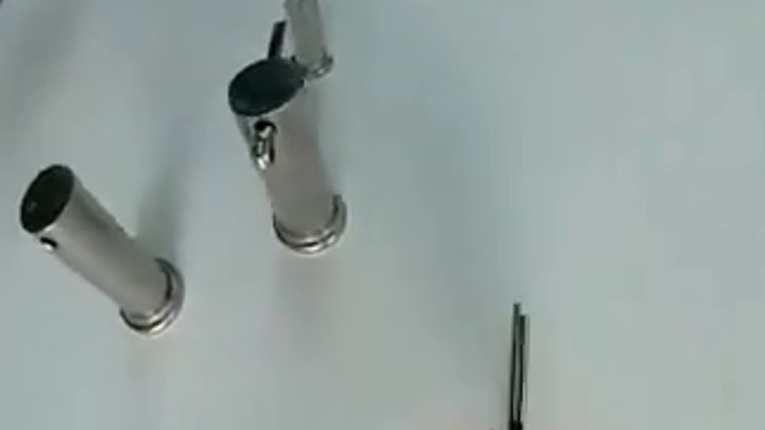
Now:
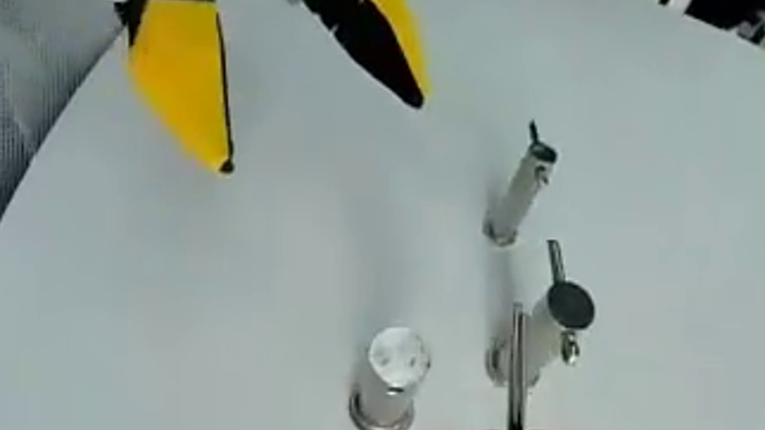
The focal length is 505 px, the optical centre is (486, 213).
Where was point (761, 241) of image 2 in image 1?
[709, 28]
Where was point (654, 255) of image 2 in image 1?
[539, 54]
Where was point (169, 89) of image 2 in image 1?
moved
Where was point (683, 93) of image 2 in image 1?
out of view
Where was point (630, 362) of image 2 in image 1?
[498, 190]
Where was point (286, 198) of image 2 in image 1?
[95, 99]
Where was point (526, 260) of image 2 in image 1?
[346, 88]
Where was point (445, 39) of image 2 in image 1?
out of view
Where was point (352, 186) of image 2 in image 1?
[157, 66]
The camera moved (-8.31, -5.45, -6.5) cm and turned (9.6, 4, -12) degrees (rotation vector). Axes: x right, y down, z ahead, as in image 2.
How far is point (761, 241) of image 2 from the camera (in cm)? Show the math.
Match in image 1: (709, 28)
Lens distortion: too large to triangulate
Depth by eye ≈ 33.6 cm
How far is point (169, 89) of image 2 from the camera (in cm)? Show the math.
Match in image 1: it moved, so can't triangulate
Depth by eye ≈ 9.2 cm
